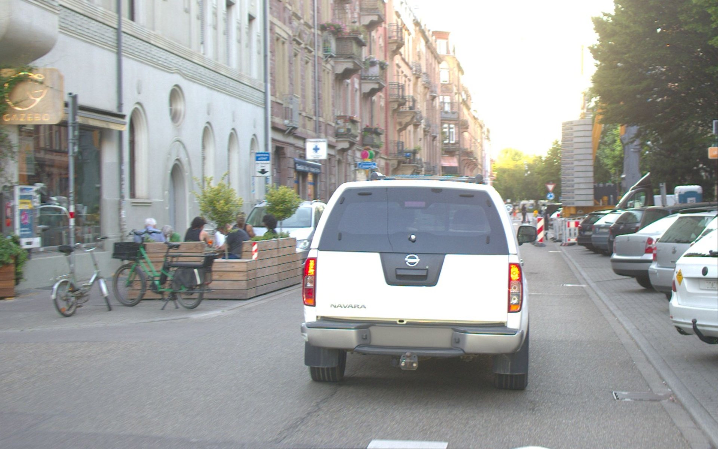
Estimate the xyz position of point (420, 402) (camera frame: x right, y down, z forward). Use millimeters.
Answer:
(501, 1420, 10049)

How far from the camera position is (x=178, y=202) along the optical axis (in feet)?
101

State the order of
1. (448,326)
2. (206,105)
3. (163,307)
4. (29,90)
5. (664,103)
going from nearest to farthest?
(448,326) < (163,307) < (29,90) < (206,105) < (664,103)

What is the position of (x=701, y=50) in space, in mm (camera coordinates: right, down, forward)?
(9705, -4731, 36063)

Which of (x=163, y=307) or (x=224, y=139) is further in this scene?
(x=224, y=139)

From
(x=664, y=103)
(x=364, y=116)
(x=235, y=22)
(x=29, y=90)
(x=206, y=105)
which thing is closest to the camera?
(x=29, y=90)

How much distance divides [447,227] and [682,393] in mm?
2432

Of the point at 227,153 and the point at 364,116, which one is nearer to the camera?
the point at 227,153

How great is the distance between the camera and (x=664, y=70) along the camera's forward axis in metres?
40.5

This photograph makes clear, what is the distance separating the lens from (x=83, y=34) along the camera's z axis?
24232 millimetres

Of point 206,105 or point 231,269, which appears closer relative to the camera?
point 231,269

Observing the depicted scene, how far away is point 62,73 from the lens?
19970 millimetres

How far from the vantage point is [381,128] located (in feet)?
217

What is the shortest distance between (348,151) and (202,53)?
2527 cm

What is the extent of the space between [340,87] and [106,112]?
99.5ft

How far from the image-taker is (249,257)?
67.3 ft

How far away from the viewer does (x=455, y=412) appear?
963cm

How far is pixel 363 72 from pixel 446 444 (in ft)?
170

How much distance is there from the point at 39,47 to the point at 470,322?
508 inches

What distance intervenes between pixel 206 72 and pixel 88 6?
894 cm

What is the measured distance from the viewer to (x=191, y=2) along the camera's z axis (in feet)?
105

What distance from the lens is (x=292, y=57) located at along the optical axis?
145ft

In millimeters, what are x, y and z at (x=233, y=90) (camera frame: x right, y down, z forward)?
(-3471, -3638, 36192)
